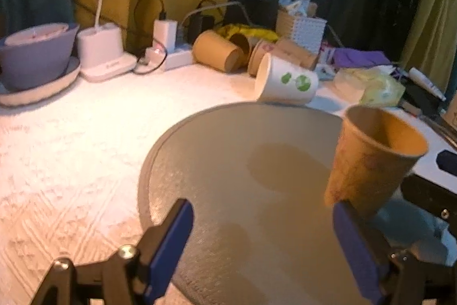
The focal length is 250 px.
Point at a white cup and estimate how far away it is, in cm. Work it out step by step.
Location: (281, 81)
Edges: (278, 102), (293, 64)
Span in the image = sqrt((293 - 278)^2 + (102 - 64)^2) = 41 px
Real span: about 6.0 cm
Distance = focal length * real span / span in the image = 250 * 6.0 / 41 = 36.6 cm
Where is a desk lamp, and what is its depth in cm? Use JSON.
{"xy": [105, 59], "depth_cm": 35.6}
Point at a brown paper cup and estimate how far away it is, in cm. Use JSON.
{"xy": [212, 50], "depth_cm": 42.1}
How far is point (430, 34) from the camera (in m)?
0.871
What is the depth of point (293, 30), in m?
0.530
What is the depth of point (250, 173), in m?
0.229
